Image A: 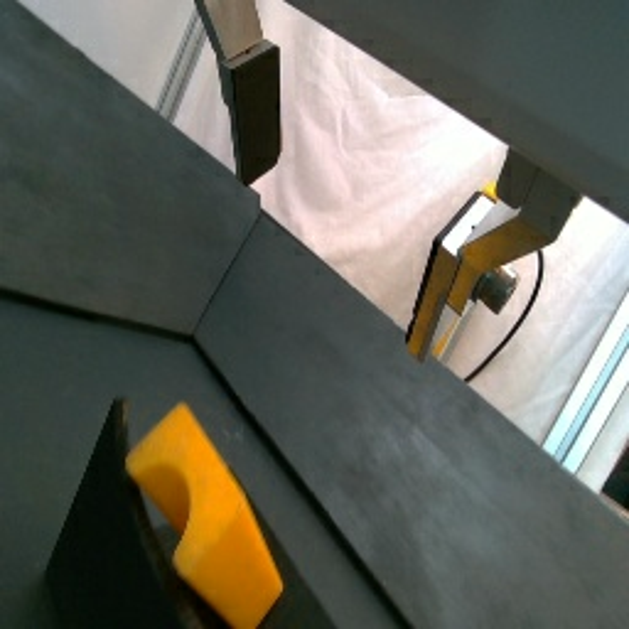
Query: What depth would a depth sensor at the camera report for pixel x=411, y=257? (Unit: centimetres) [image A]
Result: Roughly 57.8 cm.
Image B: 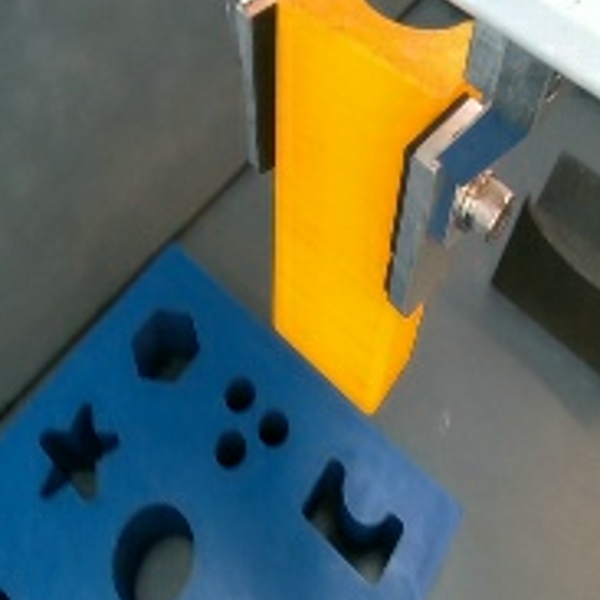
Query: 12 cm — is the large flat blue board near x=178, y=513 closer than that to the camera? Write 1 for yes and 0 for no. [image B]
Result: 0
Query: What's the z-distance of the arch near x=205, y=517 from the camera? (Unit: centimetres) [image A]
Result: Roughly 14.1 cm.
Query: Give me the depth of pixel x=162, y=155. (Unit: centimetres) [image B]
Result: Roughly 40.8 cm.
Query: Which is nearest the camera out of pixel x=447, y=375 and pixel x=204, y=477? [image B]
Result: Pixel x=204, y=477.
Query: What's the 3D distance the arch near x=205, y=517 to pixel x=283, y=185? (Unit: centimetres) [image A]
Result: Roughly 62.0 cm.
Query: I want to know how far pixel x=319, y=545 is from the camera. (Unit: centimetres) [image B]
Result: Roughly 27.3 cm.
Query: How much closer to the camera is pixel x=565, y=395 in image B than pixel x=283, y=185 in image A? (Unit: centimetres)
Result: 34.3 cm.
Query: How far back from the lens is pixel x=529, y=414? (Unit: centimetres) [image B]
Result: Roughly 36.2 cm.
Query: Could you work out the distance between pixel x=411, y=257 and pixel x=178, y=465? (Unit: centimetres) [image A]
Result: Roughly 48.6 cm.
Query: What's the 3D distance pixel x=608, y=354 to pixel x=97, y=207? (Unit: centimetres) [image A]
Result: Roughly 57.5 cm.
